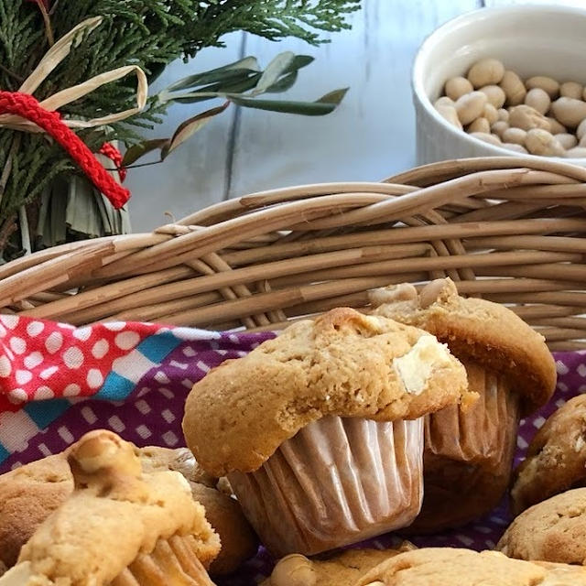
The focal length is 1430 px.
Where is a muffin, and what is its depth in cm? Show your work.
Location: (323, 428)
Opposite edges: (230, 481), (452, 357)
Span in pixels = sqrt((452 - 230)**2 + (481 - 357)**2) = 254 px
True span ~ 7.6 cm
Distance from the camera = focal length * true span / span in pixels = 1430 * 7.6 / 254 = 42.8 cm
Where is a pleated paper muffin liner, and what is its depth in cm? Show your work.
Location: (335, 484)
Opposite edges: (247, 515), (421, 455)
Span in pixels = sqrt((421 - 247)**2 + (515 - 455)**2) = 184 px
True span ~ 5.6 cm
Distance from the camera = focal length * true span / span in pixels = 1430 * 5.6 / 184 = 43.5 cm
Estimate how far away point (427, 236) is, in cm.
52.3
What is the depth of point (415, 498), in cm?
44.5
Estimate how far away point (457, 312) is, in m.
0.462
